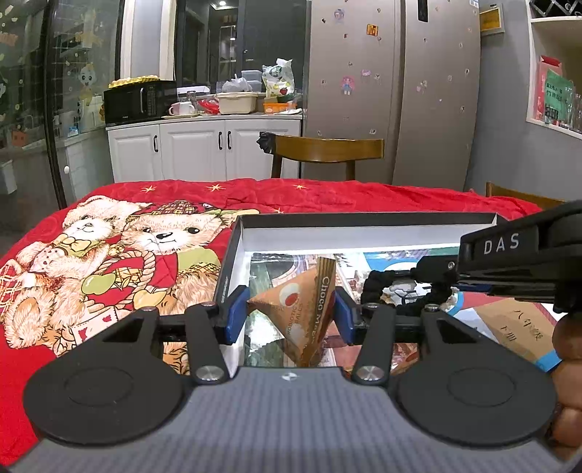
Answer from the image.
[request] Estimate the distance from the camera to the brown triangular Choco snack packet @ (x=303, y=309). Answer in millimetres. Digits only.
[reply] 131
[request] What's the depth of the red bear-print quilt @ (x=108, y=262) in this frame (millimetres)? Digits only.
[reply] 236
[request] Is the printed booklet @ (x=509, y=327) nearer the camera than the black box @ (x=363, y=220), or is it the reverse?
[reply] printed booklet
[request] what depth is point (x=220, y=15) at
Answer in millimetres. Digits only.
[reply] 1583
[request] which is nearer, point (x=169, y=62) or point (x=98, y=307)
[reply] point (x=98, y=307)
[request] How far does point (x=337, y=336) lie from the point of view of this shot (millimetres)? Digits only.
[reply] 166
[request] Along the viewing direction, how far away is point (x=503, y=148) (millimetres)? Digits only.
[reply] 1016
